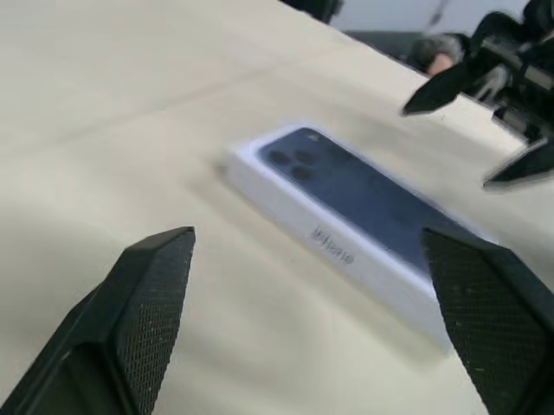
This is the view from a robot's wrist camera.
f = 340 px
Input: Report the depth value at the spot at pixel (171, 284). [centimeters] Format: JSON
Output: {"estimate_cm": 8.1}
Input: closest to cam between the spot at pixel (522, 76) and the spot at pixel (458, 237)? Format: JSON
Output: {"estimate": "spot at pixel (458, 237)"}
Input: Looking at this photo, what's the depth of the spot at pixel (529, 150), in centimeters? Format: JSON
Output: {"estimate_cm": 21.2}
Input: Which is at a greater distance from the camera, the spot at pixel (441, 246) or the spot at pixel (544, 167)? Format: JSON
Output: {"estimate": "spot at pixel (544, 167)"}
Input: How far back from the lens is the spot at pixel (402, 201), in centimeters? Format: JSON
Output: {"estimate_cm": 23.8}
